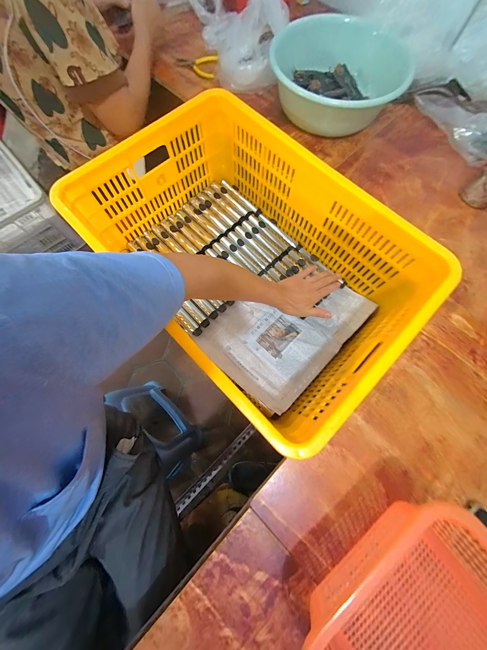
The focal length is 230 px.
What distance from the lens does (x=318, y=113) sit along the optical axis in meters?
0.513

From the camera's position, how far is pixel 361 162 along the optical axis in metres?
0.524

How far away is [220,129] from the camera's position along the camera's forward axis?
0.532 meters

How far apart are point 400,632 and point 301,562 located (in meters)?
0.139

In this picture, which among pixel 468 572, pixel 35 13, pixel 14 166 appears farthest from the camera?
pixel 14 166

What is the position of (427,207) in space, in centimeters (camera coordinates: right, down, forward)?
(39.9, -25.5, 49.4)

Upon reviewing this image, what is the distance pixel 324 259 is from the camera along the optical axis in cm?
58.9

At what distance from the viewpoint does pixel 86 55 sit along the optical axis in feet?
1.351

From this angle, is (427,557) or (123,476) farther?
(123,476)

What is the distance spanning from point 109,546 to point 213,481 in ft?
1.883

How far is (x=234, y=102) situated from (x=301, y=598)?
836mm

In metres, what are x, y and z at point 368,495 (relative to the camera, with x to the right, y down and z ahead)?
(0.186, 0.254, 0.340)

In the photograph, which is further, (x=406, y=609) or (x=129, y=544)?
(x=129, y=544)

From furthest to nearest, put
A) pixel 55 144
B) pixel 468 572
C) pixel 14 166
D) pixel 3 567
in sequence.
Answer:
pixel 14 166, pixel 55 144, pixel 468 572, pixel 3 567

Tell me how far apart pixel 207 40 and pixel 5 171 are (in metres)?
1.096

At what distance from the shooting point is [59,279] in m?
0.169

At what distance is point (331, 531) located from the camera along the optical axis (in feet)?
1.069

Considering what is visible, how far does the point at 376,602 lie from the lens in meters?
0.302

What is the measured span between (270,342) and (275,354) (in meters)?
0.031

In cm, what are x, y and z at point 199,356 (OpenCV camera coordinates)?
(-6.5, 4.6, 33.5)

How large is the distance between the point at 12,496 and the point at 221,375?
0.226 meters

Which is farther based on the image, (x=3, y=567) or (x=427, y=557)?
(x=427, y=557)

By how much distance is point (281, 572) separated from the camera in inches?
12.32
